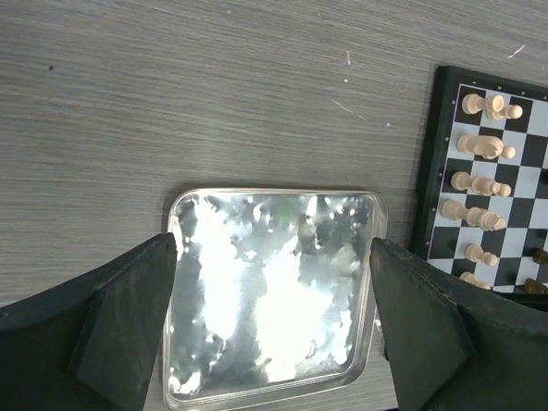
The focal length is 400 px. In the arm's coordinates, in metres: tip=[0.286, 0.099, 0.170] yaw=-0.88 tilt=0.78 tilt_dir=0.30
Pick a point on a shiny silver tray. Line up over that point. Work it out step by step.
Shiny silver tray: pixel (268, 327)
Where the gripper would land: (198, 186)
Offset right in the picture ≈ 0.056 m
Offset up in the picture ≈ -0.123 m
Picture right, in the arm's axes = (cos(yaw), sin(yaw)) = (cos(-0.88), sin(-0.88)) = (0.637, -0.771)
Picture up, in the arm's axes = (-sin(yaw), cos(yaw)) = (0.771, 0.637)
Move = offset right × picture right + offset up × picture up = 0.056 × (0.637, -0.771) + (-0.123) × (0.771, 0.637) = (-0.059, -0.122) m
New position = tip + move = (0.286, 0.099) + (-0.059, -0.122) = (0.227, -0.023) m
Distance to move = √((-0.059)² + (-0.122)²) = 0.136 m
Lined up already (within 0.02 m)? 0.136 ≥ 0.02, so no
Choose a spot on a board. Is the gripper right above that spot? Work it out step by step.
Board: pixel (544, 211)
Where the gripper would land: (198, 186)
Offset right in the picture ≈ 0.360 m
Offset up in the picture ≈ -0.043 m
Picture right, in the arm's axes = (cos(yaw), sin(yaw)) = (cos(-0.88), sin(-0.88)) = (0.637, -0.771)
Picture up, in the arm's axes = (-sin(yaw), cos(yaw)) = (0.771, 0.637)
Move = offset right × picture right + offset up × picture up = 0.360 × (0.637, -0.771) + (-0.043) × (0.771, 0.637) = (0.196, -0.305) m
New position = tip + move = (0.286, 0.099) + (0.196, -0.305) = (0.482, -0.206) m
Distance to move = √(0.196² + (-0.305)²) = 0.363 m
Lined up (within 0.02 m)? 0.363 ≥ 0.02, so no
